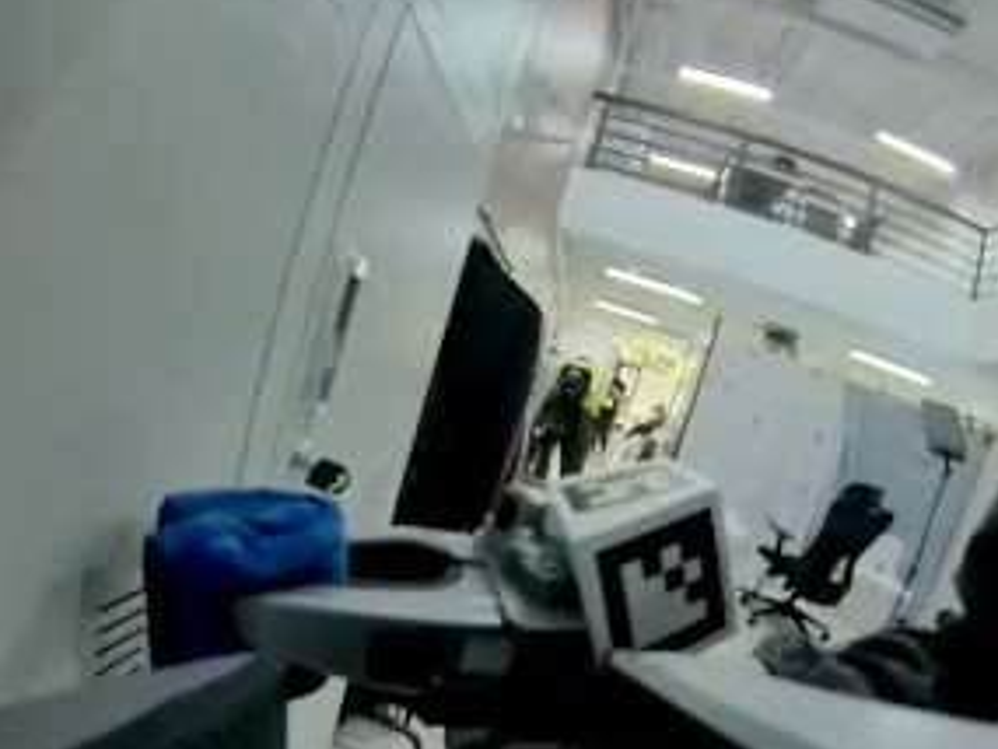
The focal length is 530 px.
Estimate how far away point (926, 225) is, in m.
3.60
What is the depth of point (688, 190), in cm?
383.3
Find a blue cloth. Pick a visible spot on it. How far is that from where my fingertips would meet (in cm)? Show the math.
Where the fingertips would meet: at (487, 659), depth ≈ 11.0 cm
Blue cloth: at (229, 544), depth ≈ 17.0 cm
Ahead = object depth − fingertip depth = 17.0 − 11.0 = 6.0 cm
Right of the fingertips ≈ -8.4 cm
Down from the fingertips ≈ -1.0 cm
Distance = √(ahead² + right² + down²) = √(6.0² + (-8.4)² + (-1.0)²) = 10.4 cm
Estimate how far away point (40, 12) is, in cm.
9.3
